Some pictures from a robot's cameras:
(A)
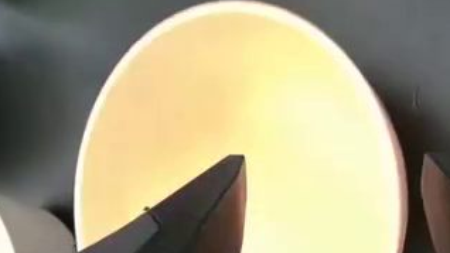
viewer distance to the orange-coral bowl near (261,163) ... 23.5 centimetres
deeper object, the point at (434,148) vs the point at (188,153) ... the point at (188,153)
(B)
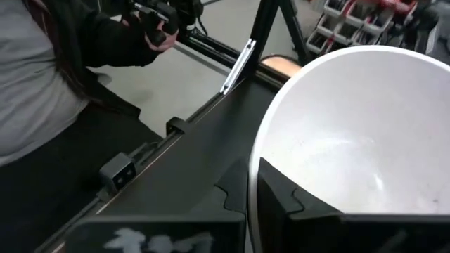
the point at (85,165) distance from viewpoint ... 60.0 centimetres
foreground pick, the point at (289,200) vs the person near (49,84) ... the point at (289,200)
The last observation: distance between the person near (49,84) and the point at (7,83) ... 8.5 centimetres
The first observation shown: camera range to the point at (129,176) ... 23.1 centimetres
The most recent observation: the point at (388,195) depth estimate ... 14.9 centimetres
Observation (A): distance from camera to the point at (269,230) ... 23.4 centimetres
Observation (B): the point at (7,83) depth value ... 49.0 centimetres
